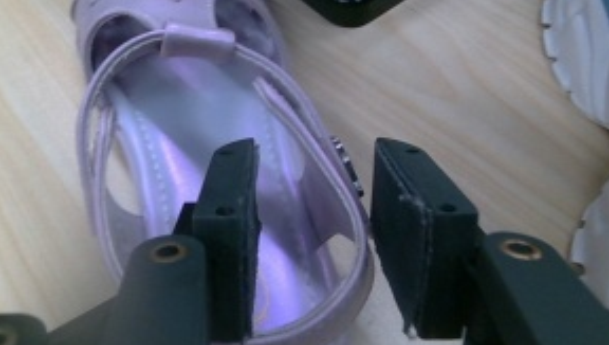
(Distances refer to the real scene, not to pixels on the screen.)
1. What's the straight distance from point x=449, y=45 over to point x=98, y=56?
It's about 5.4 in.
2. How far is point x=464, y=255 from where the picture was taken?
It's roughly 2.9 in from the lens.
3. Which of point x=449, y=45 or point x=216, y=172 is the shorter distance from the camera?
Point x=216, y=172 is closer.
